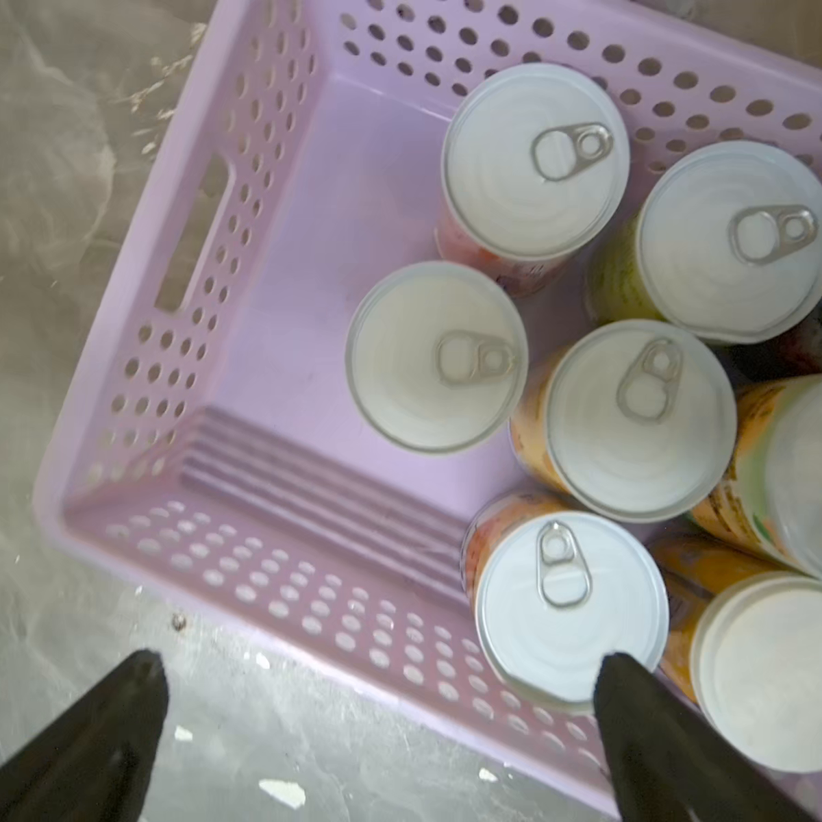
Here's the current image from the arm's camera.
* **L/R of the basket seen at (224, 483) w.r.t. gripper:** Left.
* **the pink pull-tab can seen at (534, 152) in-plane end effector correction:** 6.5 cm right / 9.2 cm up.
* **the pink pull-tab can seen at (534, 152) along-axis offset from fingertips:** 15.3 cm.
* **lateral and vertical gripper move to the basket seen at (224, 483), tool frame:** 8.5 cm left / 6.2 cm down.
